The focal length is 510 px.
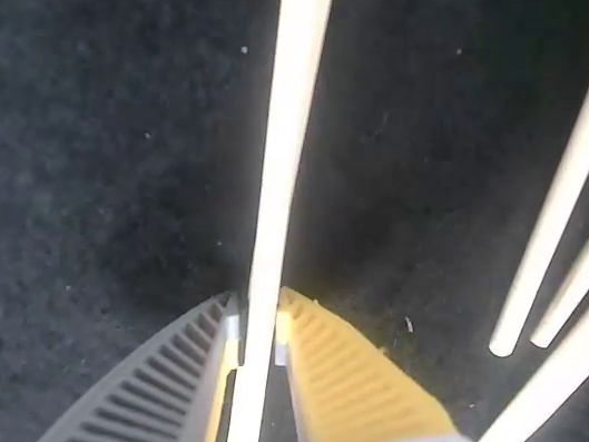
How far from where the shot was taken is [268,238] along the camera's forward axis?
11.3cm

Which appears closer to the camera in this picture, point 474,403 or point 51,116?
point 51,116

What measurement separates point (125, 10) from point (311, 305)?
7.0cm

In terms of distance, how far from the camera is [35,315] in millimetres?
123

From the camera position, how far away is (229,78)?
9.9cm

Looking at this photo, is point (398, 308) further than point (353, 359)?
Yes

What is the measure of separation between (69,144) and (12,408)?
0.260 feet

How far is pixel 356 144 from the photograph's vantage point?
0.106 m

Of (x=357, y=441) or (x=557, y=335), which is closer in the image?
(x=357, y=441)

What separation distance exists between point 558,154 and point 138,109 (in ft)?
0.289

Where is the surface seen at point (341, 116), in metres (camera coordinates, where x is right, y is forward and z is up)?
(0.009, 0.103, 0.021)

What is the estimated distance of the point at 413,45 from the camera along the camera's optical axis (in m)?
0.097

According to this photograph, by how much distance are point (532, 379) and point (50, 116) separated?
5.37 inches

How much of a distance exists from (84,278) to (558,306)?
115mm

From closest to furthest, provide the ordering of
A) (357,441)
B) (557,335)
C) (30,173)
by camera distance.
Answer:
(357,441) → (30,173) → (557,335)

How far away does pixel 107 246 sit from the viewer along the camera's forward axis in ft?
0.376

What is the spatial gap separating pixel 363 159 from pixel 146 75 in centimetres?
4.6

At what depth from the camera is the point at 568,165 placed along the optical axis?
10.9cm

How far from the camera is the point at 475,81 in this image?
0.101 metres

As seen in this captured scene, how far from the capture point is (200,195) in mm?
110

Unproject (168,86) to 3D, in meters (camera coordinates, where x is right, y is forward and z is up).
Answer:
(-0.024, 0.099, 0.026)

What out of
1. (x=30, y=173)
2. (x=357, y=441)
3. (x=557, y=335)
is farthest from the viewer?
(x=557, y=335)

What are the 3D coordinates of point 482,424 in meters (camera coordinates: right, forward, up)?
(0.055, 0.147, -0.059)
